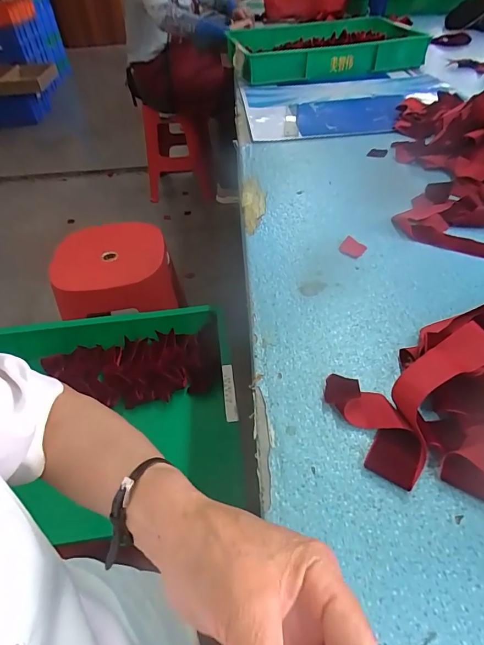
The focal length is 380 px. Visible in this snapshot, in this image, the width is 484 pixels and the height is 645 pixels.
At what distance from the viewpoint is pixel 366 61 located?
1049mm

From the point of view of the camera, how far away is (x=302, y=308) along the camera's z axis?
457 mm

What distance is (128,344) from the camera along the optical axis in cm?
72.1

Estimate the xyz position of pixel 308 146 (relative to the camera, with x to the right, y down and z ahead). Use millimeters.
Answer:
(139, -366, 794)

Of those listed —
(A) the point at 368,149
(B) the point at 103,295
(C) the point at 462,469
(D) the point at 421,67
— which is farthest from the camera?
(D) the point at 421,67

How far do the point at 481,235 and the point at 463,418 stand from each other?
332 mm

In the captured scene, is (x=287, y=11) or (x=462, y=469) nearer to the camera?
(x=462, y=469)

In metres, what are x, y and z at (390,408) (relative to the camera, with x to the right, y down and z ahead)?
(0.136, 0.079, 0.350)

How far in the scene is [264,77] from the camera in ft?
3.573

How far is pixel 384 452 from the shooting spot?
318 mm

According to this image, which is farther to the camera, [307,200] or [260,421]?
[307,200]

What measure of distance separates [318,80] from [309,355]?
39.38 inches

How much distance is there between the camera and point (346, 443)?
1.102 feet

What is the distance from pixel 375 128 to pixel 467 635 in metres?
0.872

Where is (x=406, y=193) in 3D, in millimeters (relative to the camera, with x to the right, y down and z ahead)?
(272, -214, 633)

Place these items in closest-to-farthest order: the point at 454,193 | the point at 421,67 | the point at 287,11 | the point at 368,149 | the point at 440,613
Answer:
the point at 440,613
the point at 454,193
the point at 368,149
the point at 421,67
the point at 287,11

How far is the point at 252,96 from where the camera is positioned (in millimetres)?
1034

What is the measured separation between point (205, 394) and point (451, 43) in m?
1.484

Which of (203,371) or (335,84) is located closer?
(203,371)

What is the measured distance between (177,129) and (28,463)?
2.122m

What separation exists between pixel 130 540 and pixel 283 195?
56.0 centimetres

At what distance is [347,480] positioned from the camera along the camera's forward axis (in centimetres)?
31.3

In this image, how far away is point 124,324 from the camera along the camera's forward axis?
69.9cm
